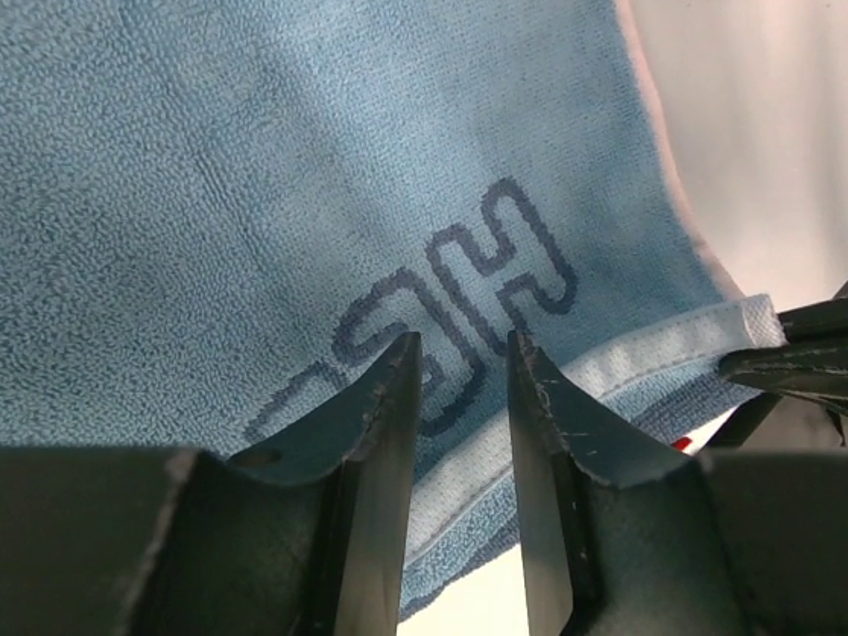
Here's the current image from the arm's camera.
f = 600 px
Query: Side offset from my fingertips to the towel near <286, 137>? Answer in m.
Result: left 0.035 m
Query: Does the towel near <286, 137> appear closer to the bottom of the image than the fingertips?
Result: no
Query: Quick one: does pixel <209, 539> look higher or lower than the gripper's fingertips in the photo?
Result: lower
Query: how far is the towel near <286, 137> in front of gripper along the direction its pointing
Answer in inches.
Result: roughly 0.8 in
